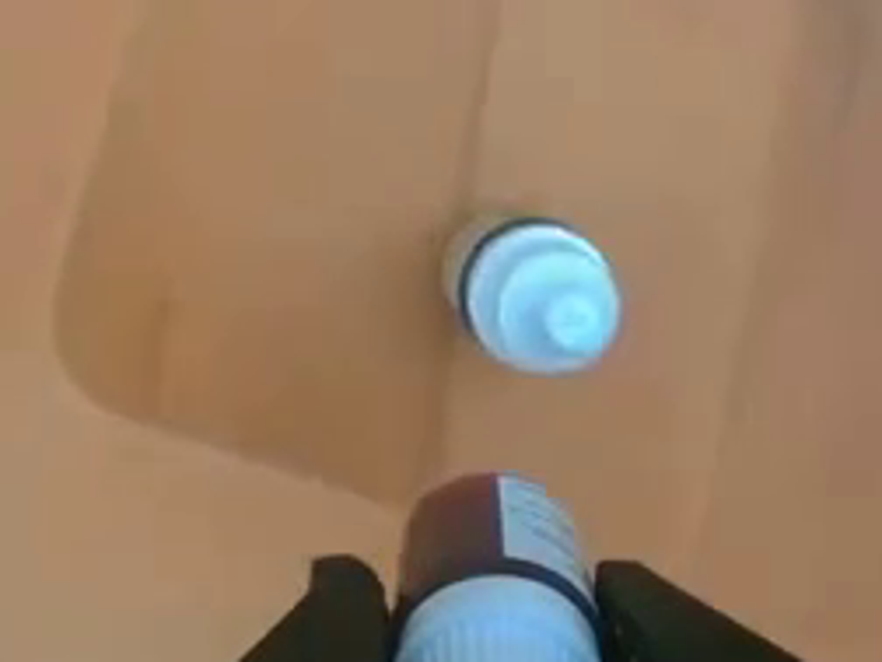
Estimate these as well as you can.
how far is the orange tray at pixel column 274, row 187 from the white-capped bottle at pixel column 533, row 299 in real life
Measure in centimetres. A rough figure will do. Tell me briefly.
=> approx 5 cm
Could you tell me the width of the white-capped bottle in centimetres? A rough figure will do. Tell me briefly.
=> Best guess: 2 cm.
Depth of the white-capped bottle from the viewer in centimetres? A rough figure will do. Tell me briefly.
=> Depth: 13 cm.
